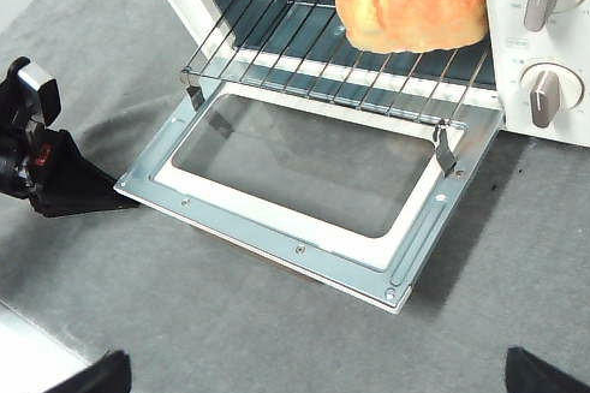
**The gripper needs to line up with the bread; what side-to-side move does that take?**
Something like 0.060 metres to the right.

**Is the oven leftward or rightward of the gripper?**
From what I can see, right.

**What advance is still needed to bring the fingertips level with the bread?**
About 0.267 metres along the axis.

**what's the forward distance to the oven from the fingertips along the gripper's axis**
Approx. 0.211 metres.

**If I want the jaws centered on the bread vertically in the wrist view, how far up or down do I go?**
That's 0.084 metres up, gripper frame.

